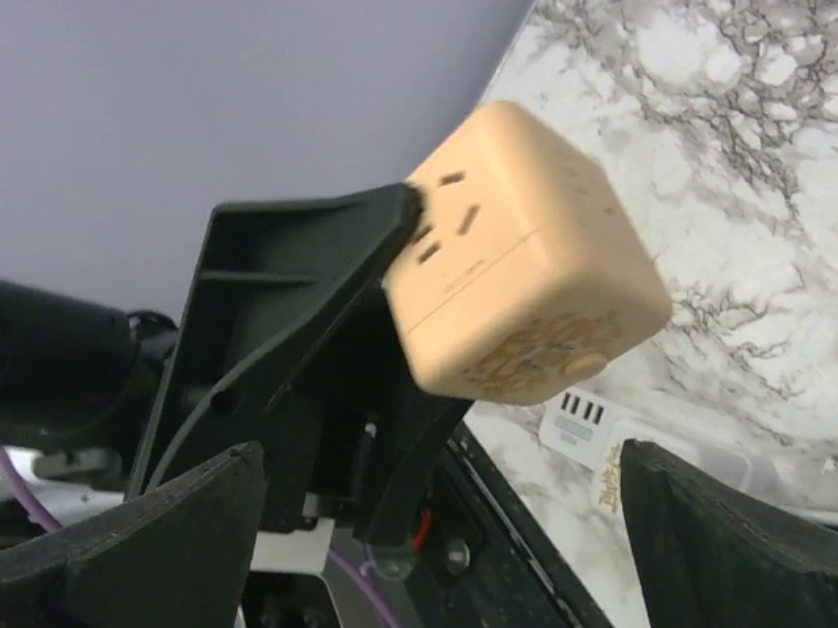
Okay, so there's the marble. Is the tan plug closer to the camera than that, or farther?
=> closer
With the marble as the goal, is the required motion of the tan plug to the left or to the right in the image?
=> right
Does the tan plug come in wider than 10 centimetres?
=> no
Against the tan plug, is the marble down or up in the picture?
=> up
